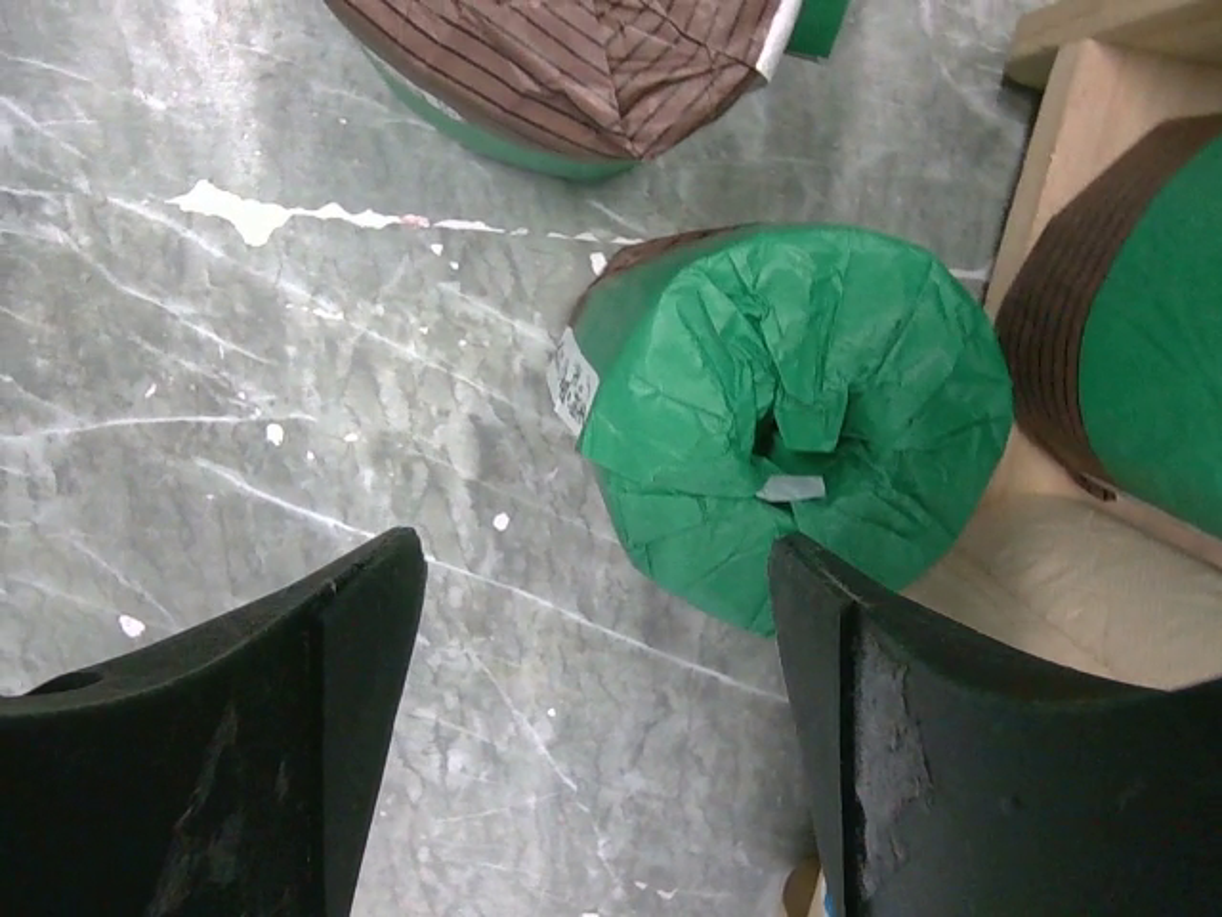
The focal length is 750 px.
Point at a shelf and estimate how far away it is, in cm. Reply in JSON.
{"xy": [1079, 134], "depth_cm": 22.3}
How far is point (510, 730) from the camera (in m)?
0.346
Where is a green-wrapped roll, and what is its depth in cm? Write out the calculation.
Pixel: (793, 440)
Edges: (597, 477), (993, 335)
Size in the image = √((993 - 597)² + (477 - 335)²) = 421 px
Physical size ≈ 10.8 cm
Depth = focal length · physical size / size in the image = 750 · 10.8 / 421 = 19.2 cm
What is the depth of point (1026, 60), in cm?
25.0
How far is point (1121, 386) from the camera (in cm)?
18.8
